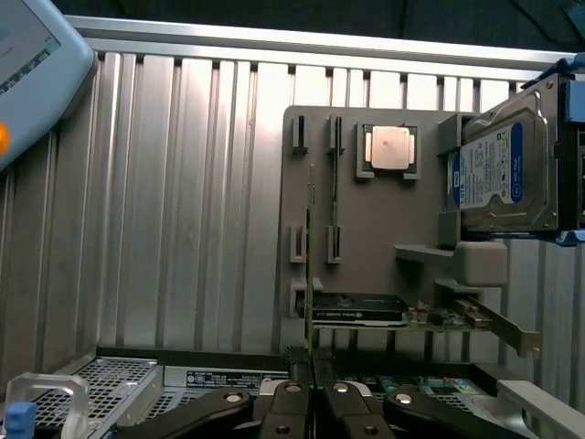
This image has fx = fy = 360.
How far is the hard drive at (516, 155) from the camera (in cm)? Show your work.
Actual span: about 10.1 cm
Edges: (516, 95), (516, 232)
Span in pixels = 232 - 95 = 137 px
Depth = focal length * actual span / span in pixels = 360 * 10.1 / 137 = 26.5 cm
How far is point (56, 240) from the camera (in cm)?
36.2
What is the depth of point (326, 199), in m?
0.366
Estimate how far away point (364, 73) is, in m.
0.384
